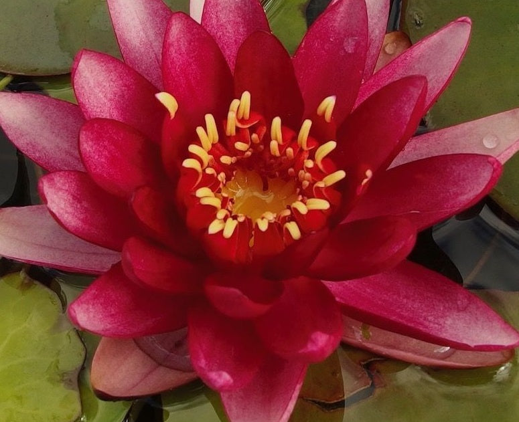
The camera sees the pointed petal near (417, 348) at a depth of 19 centimetres.
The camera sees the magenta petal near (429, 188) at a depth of 17 centimetres.
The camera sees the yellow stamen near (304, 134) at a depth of 18 centimetres.
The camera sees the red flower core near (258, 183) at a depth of 20 centimetres.
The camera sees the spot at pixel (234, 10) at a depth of 19 centimetres.
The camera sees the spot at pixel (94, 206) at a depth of 17 centimetres.
